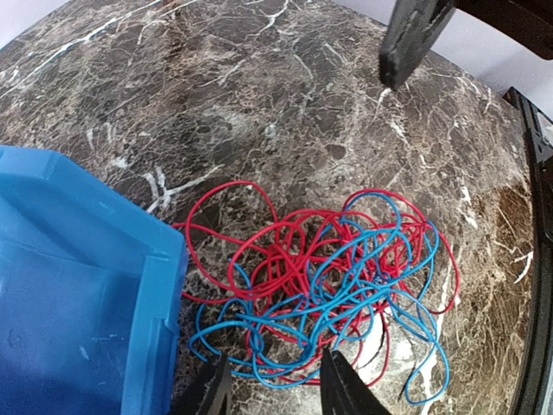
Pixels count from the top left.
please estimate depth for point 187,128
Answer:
8.7 inches.
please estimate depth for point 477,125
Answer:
11.4 inches.
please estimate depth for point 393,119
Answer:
10.3 inches.
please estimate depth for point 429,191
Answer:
9.1 inches.
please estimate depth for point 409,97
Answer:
11.2 inches.
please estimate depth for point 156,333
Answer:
4.3 inches.
